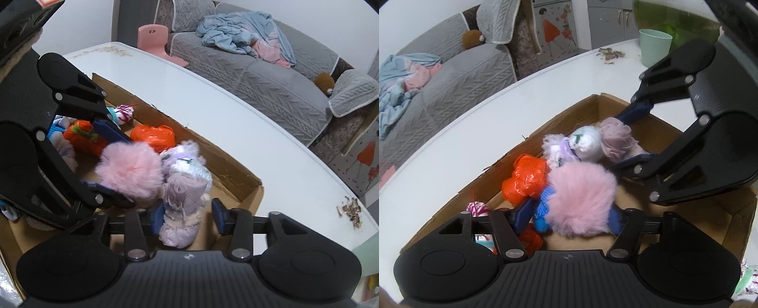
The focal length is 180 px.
* **distance between pixel <557, 108> and the fluffy pink pom-pom seen at <580, 199> (centimeters):** 18.0
* **the orange plastic bag seen at <525, 180> to the pink-white yarn ball seen at <477, 208> dist (centimeters):** 5.5
* **larger camera distance pixel <599, 40> or the pink-white yarn ball seen at <477, 208>:** pixel <599, 40>
* **farther one between the green cup seen at <654, 46> and the orange plastic bag seen at <525, 180>:** green cup
* **real distance the cardboard box seen at <599, 99> to the white-lilac plush ball seen at <584, 142> (centimeters):** 7.8
* **farther target (the cloth seen at <617, 140>, the cardboard box seen at <599, 99>):** cardboard box
